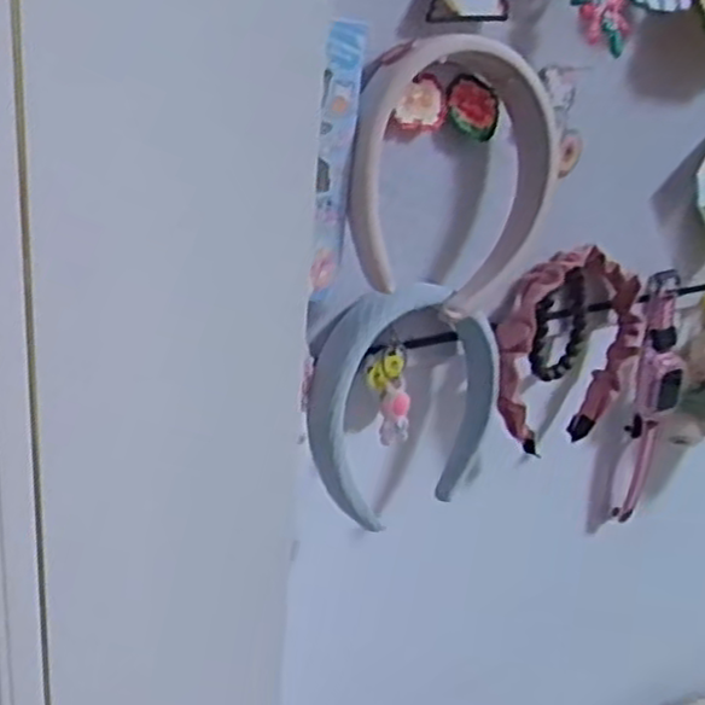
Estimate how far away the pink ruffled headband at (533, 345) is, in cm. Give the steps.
Edges: (615, 261), (525, 453)
True size ≈ 15.6 cm
Size in the image = √((615 - 525)² + (453 - 261)²) = 212 px
Focal length ≈ 850 px
Distance from the camera = focal length · true size / size in the image = 850 · 15.6 / 212 = 62.5 cm
